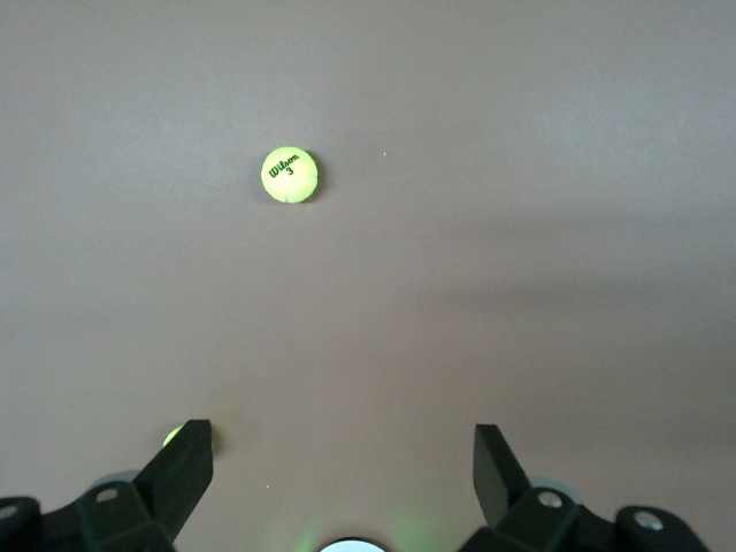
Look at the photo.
Next, the distance between the surface at (x=198, y=320) and the surface at (x=222, y=312).
Answer: 3.7cm
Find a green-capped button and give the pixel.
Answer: not in frame
Give a pixel on a Wilson ball, and its distance along the optical axis in cm.
Answer: (x=288, y=175), 52.4cm
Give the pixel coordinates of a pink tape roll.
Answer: pink tape roll not found
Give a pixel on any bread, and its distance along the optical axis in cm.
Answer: no bread visible
